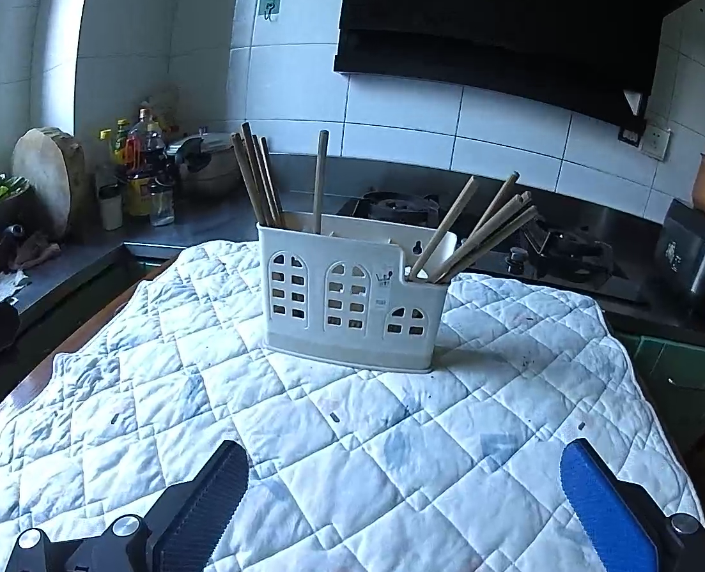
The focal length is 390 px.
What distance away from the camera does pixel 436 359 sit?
43.4cm

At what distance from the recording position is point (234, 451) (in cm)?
10.3

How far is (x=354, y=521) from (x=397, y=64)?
105.7 centimetres

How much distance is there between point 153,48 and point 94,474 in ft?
4.21

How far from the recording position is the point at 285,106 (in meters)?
1.12

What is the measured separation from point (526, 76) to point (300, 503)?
42.80 inches

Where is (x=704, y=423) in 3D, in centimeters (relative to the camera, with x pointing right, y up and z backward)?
(91.0, -33.2, -66.9)

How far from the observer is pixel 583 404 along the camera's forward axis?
1.212 ft

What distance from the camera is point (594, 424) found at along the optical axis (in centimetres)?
33.9

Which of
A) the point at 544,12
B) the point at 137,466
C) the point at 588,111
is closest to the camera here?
the point at 137,466

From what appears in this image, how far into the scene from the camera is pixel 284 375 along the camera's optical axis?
39.6cm

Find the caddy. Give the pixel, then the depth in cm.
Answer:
(352, 299), 38.5 cm

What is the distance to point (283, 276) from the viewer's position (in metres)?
0.40

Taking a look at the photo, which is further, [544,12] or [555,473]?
[544,12]

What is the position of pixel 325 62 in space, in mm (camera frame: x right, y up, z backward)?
(-100, 671, -1041)

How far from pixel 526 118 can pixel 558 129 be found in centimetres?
10.4

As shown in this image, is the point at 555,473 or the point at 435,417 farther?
the point at 435,417

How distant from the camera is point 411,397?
1.235ft
